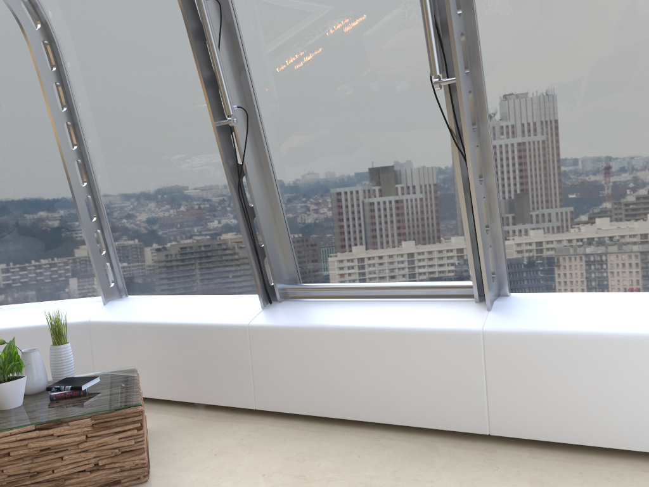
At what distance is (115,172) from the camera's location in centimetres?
448

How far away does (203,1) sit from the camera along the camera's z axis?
3.28m

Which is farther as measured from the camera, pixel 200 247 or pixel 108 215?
pixel 108 215

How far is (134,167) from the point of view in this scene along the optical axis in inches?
172

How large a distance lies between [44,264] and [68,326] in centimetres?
72

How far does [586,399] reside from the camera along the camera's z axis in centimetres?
281

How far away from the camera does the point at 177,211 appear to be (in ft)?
14.3

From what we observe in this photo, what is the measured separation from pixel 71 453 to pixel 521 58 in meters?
3.05

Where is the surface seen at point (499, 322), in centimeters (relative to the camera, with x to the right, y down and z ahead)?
(95, 43, 306)

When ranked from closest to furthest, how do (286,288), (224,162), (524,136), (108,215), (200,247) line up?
(524,136)
(224,162)
(286,288)
(200,247)
(108,215)

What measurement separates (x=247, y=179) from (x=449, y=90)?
1.43 m

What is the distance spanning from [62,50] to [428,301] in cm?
328

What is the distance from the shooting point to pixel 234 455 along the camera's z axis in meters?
3.19

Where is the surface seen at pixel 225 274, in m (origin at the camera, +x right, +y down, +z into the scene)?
(-0.77, 0.24, 4.38)

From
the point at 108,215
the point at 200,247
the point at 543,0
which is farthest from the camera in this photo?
the point at 108,215

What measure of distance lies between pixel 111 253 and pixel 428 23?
3316mm

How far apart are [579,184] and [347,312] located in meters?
1.54

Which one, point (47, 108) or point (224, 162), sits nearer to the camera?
point (224, 162)

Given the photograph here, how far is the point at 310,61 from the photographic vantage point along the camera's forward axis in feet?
11.3

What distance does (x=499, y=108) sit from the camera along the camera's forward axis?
10.1 ft

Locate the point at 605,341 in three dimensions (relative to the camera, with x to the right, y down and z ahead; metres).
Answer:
(1.37, 0.48, 2.75)

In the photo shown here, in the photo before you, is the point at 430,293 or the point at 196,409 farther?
the point at 196,409

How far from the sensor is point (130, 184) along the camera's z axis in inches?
175
